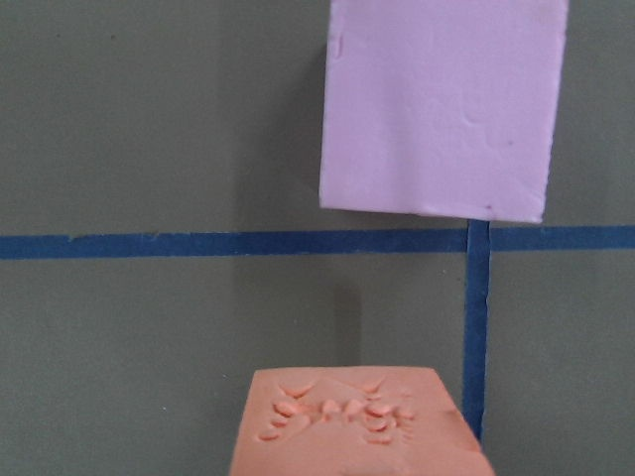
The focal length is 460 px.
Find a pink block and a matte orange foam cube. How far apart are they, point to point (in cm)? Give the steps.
Pink block: at (440, 108), depth ≈ 12.3 cm
Matte orange foam cube: at (314, 420), depth ≈ 12.1 cm
Difference across the image ≈ 8.9 cm
Depth difference = 12.3 − 12.1 = 0.2 cm
Straight-line distance = √(difference across the image² + depth difference²) = √(8.9² + 0.2²) = 8.9 cm
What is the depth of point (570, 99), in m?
0.181
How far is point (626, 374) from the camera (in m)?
0.199
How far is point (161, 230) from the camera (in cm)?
18.6
